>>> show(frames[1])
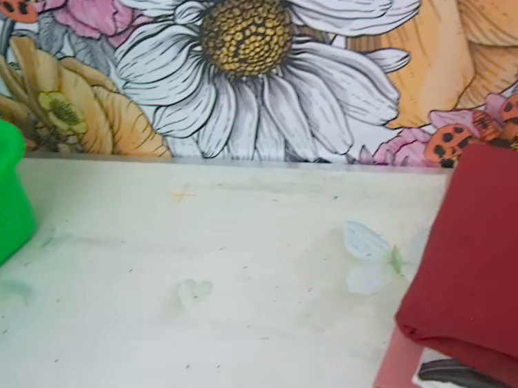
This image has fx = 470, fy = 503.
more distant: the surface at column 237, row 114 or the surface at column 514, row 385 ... The surface at column 237, row 114
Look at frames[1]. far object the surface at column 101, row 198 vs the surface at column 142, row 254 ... The surface at column 101, row 198
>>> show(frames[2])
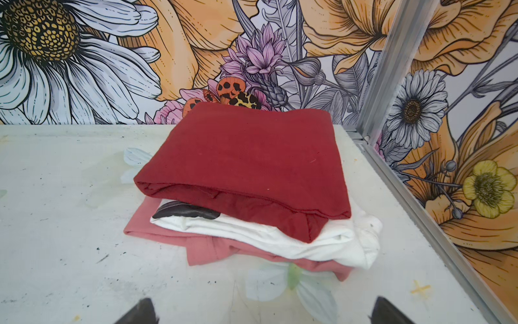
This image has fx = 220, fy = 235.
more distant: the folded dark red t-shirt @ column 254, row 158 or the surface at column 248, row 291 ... The folded dark red t-shirt @ column 254, row 158
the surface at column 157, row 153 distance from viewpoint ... 0.253 m
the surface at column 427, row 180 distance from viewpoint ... 0.349 m
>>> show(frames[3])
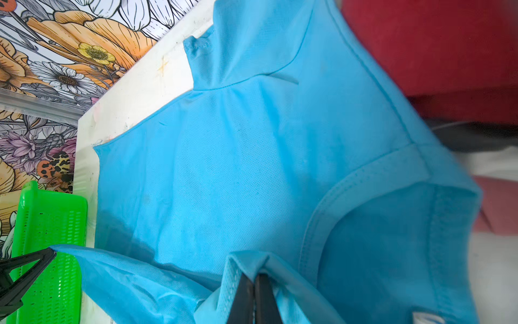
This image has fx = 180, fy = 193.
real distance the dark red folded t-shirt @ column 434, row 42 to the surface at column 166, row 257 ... 0.285 m
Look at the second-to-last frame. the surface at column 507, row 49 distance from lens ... 0.258 m
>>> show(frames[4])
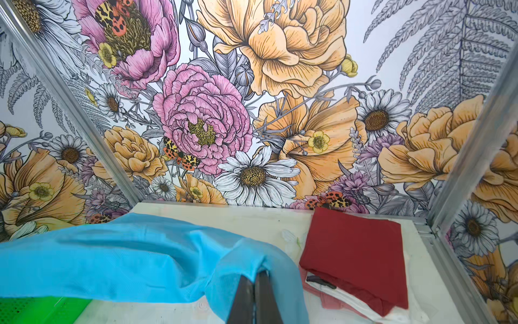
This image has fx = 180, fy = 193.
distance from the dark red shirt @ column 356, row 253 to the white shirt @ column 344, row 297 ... 0.101 m
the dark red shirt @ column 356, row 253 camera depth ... 0.454 m
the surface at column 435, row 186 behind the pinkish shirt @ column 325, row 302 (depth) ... 0.083 m
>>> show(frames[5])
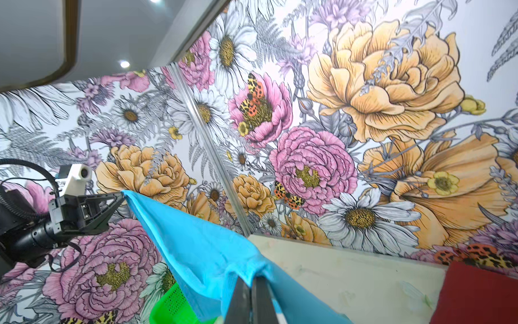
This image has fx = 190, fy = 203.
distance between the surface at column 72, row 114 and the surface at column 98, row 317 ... 0.669 m
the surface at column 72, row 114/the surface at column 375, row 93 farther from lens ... The surface at column 72, row 114
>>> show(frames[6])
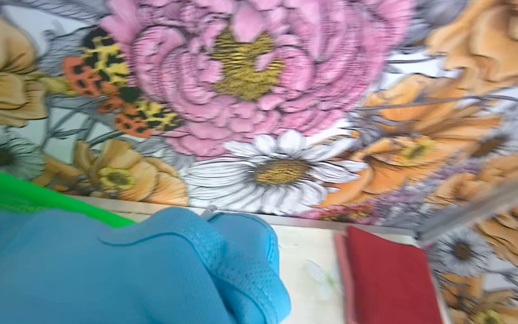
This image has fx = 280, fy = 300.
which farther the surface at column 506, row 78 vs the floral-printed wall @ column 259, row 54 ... The surface at column 506, row 78
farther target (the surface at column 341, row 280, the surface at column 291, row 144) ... The surface at column 341, row 280
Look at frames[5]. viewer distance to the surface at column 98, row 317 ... 0.615 m
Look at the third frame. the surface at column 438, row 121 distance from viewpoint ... 0.080 m
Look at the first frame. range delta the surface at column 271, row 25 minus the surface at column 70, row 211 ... -0.088 m
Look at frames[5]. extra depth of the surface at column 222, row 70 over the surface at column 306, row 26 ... 0.232 m
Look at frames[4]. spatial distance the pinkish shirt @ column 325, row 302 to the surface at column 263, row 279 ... 0.458 m
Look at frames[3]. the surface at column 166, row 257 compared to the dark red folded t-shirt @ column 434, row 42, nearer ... The dark red folded t-shirt @ column 434, row 42
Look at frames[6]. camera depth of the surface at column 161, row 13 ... 0.292 m
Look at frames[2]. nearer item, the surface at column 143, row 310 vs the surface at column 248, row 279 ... The surface at column 143, row 310
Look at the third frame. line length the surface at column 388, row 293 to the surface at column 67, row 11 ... 0.530 m
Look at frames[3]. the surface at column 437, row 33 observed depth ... 0.065 m
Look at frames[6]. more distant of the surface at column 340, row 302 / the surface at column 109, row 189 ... The surface at column 340, row 302
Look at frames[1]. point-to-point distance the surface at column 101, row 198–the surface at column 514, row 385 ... 0.463 m
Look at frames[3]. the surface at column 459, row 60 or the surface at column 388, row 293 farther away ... The surface at column 388, row 293
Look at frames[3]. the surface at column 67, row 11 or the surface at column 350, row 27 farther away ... The surface at column 67, row 11
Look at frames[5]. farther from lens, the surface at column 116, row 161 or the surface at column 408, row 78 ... The surface at column 116, row 161
